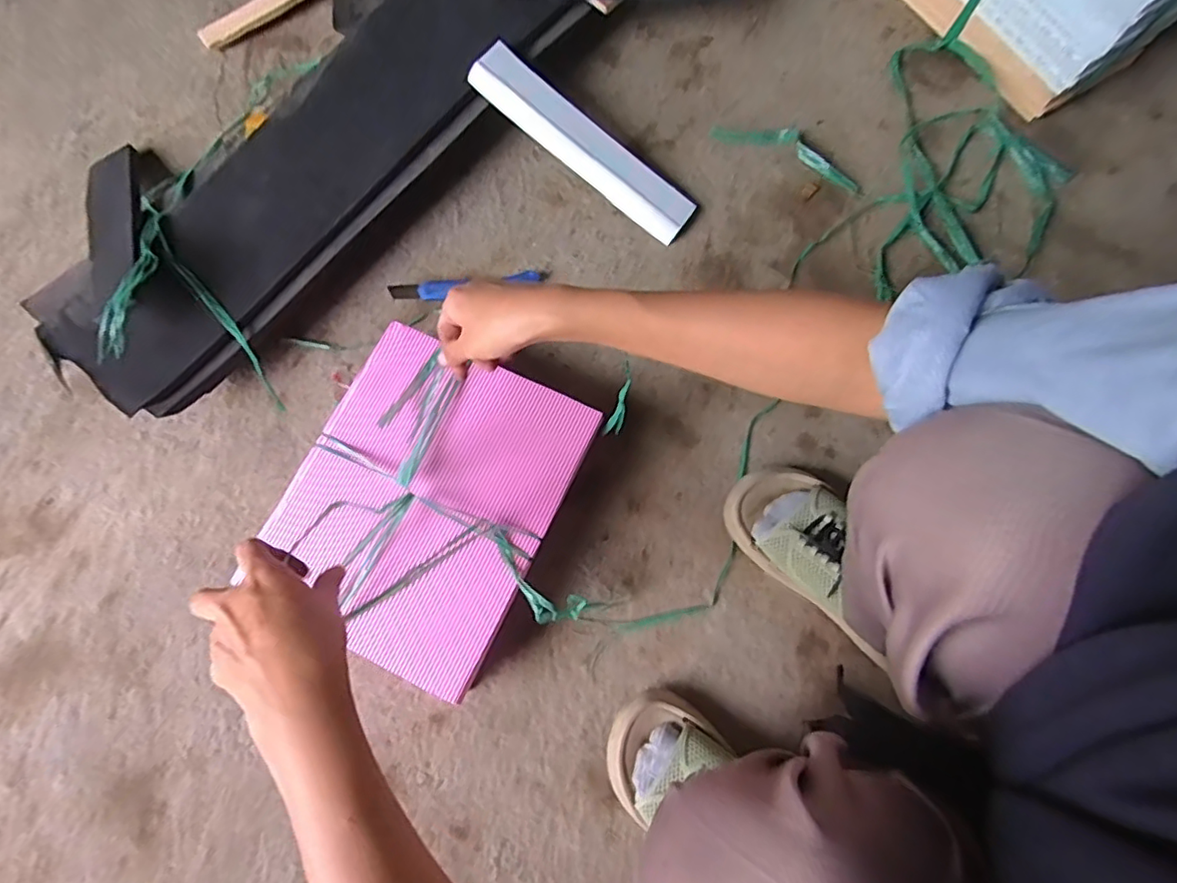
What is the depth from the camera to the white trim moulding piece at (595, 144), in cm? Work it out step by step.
Edge pixels: (478, 58), (682, 228)
Physical size across the view ≈ 30.2 cm
Size in pixels = √((682 − 478)² + (228 − 58)²) = 266 px
Focal length ≈ 600 px
Depth = focal length × physical size / size in pixels = 600 × 30.2 / 266 = 68.1 cm
